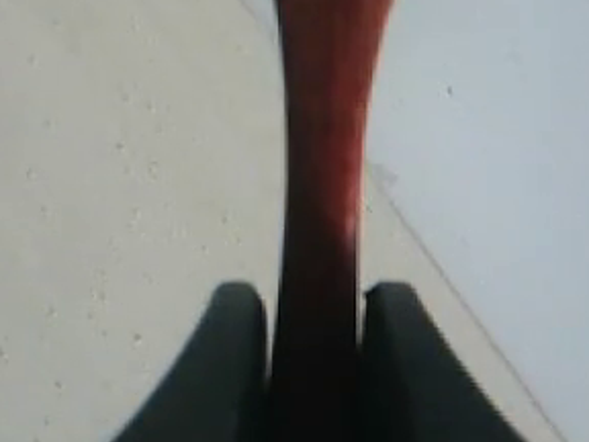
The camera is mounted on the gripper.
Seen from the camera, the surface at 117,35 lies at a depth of 43.1 centimetres.
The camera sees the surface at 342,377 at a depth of 10.5 centimetres.
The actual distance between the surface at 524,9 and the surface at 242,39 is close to 14.0 centimetres.
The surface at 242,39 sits 47.6 centimetres from the camera.
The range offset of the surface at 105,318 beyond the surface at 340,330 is 27.3 centimetres.
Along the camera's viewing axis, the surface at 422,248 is 49.2 centimetres out.
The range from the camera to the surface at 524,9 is 40.0 centimetres.
